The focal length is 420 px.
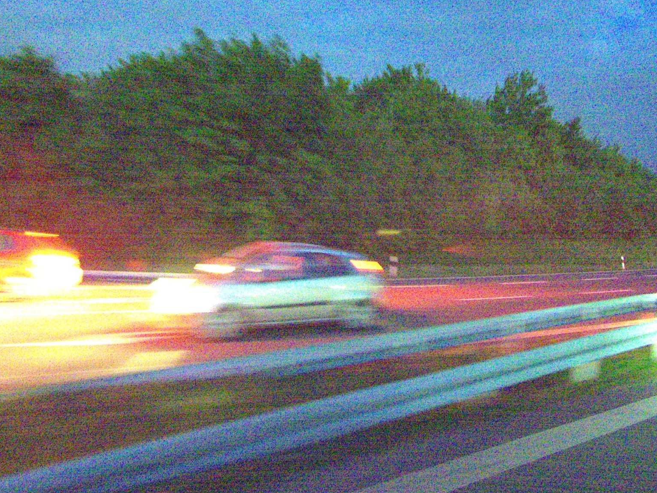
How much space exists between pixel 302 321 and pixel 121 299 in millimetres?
5121

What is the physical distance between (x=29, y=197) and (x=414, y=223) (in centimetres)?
2098

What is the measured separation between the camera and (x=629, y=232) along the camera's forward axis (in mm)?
41278

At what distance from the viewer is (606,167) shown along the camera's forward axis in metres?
55.9

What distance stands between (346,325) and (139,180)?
1931 cm

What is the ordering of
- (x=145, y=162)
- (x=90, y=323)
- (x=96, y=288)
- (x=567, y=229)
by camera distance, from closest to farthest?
(x=90, y=323) < (x=96, y=288) < (x=145, y=162) < (x=567, y=229)

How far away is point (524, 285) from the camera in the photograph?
1761 centimetres

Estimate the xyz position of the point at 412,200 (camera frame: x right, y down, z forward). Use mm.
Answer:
(5305, -2761, 26726)

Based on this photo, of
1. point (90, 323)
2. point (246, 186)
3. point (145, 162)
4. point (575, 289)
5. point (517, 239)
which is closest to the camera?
point (90, 323)

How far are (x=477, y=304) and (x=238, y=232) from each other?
1659 centimetres

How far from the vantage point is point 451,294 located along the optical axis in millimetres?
13392

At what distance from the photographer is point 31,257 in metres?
8.73

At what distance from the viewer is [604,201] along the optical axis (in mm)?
43759

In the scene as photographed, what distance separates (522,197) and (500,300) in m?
23.8

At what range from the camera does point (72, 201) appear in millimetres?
22119

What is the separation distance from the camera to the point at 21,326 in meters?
6.79

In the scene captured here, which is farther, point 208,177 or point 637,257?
point 637,257

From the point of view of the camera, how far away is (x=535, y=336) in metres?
7.73

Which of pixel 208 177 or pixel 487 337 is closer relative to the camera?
pixel 487 337

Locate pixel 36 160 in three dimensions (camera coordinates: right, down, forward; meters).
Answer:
(-15.23, -4.28, 22.14)

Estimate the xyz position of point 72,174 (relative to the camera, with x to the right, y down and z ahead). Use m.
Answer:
(-13.65, -3.69, 22.67)

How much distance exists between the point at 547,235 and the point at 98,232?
3292 cm

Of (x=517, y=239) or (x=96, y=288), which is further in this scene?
(x=517, y=239)
